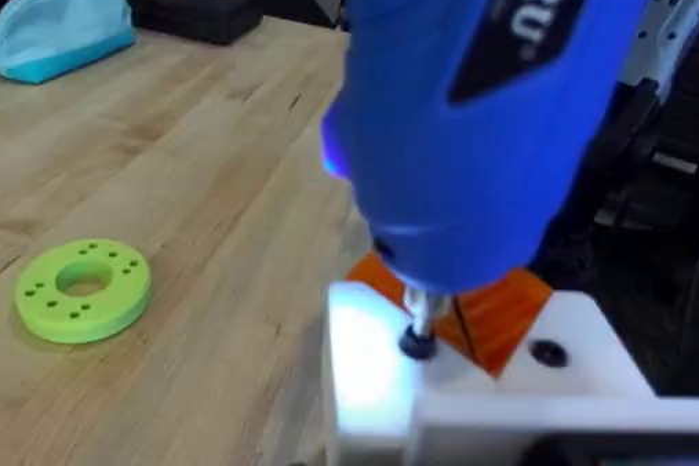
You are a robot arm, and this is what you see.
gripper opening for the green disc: 8.7cm.
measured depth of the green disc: 36.7cm.
